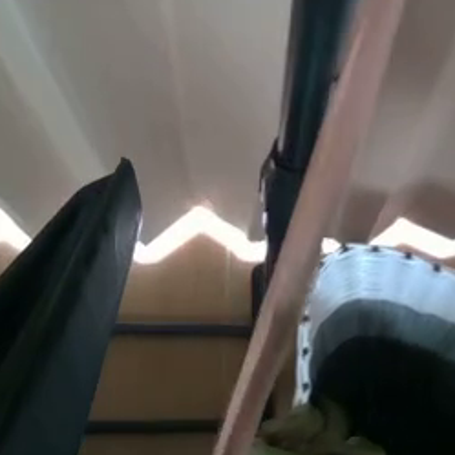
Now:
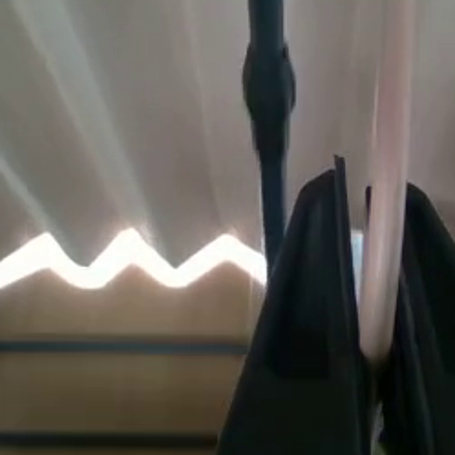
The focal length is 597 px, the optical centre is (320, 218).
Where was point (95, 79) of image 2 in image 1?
[54, 72]
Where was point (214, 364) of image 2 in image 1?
[192, 345]
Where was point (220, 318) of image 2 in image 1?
[196, 295]
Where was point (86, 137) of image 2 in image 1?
[44, 128]
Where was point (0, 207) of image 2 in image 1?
out of view
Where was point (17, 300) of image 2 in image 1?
out of view
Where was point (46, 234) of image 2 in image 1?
out of view
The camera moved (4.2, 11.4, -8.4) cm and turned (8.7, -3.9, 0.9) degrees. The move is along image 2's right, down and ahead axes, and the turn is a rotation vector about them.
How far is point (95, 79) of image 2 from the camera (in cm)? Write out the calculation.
Same point in image 1: (54, 72)
Lens distortion: small
With the camera's turn undone = (54, 72) rotated by (-8.7, 3.9, -0.9) degrees = (106, 172)
Parallax in y = 172 - 79 = 93 px
Pixels from centre = 172 - 218 = -46 px
Depth = (focal length * move down - pixels from centre * move ahead) / parallax = (597 * 11.4 - (-46) * (-8.4)) / 93 = (6805.8 - 386.4) / 93 = 6419.4 / 93 = 69.0 cm
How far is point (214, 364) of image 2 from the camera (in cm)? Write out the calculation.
Same point in image 1: (192, 345)
Lens distortion: small
With the camera's turn undone = (192, 345) rotated by (-8.7, 3.9, -0.9) degrees = (232, 443)
Parallax in y = 443 - 364 = 79 px
Pixels from centre = 443 - 218 = 225 px
Depth = (focal length * move down - pixels from centre * move ahead) / parallax = (597 * 11.4 - 225 * (-8.4)) / 79 = (6805.8 - (-1890)) / 79 = 8695.8 / 79 = 110.1 cm
